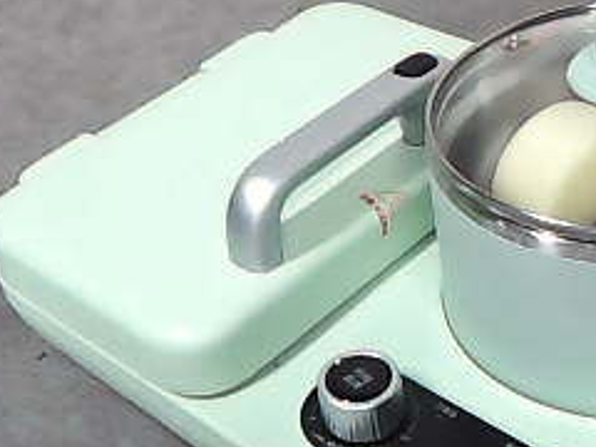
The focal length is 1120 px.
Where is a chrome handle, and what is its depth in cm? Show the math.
Location: (396, 93)
Opposite edges: (229, 244), (443, 62)
Span in the image = sqrt((443 - 229)**2 + (244 - 62)**2) = 281 px
Physical span ~ 12.7 cm
Distance = focal length * physical span / span in the image = 1120 * 12.7 / 281 = 50.6 cm
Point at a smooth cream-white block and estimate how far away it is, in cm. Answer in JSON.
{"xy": [577, 155], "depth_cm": 44.3}
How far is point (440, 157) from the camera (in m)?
0.412
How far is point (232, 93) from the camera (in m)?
0.568
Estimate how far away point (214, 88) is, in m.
0.574
